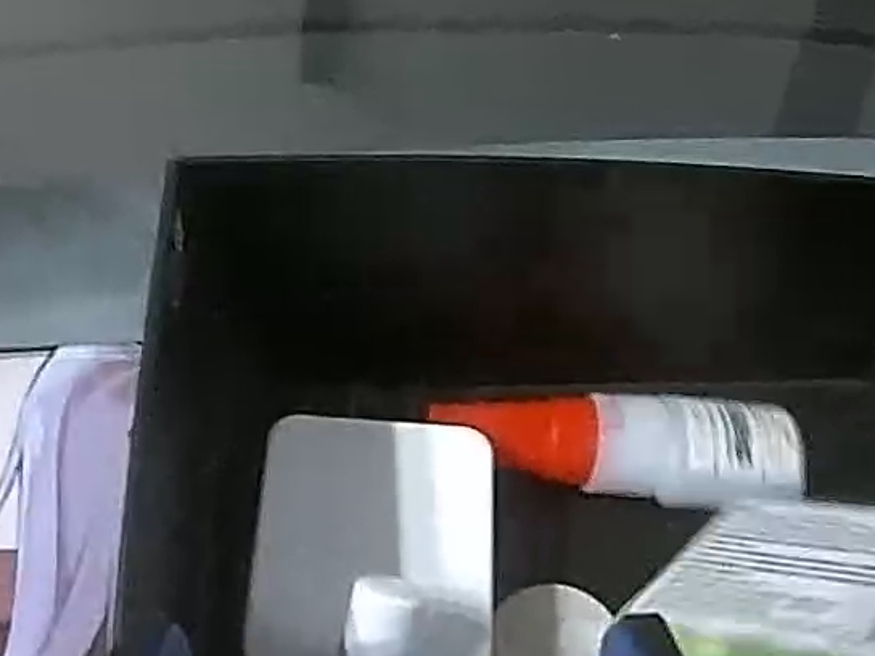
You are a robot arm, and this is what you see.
Estimate the orange-capped white bottle @ (628, 442)'s real width, not how big it looks in the image. (in cm)
2.1 cm
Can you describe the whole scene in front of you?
A black box, open toward me, fills much of the view and contains a white bottle with an orange cap, a flat pale object with rounded corners, and a printed item with some green on it at the lower right. Lilac fabric lies outside the box at the left, and a grey surface stretches across the top. Dark blue tips poke in at the bottom edge, probably my gripper.
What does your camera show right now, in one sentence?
I see a dark open box holding a white bottle with an orange cap, a pale rounded-corner object and a few other items, with a lilac cloth outside it on the left.
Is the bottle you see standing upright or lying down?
Lying on its side
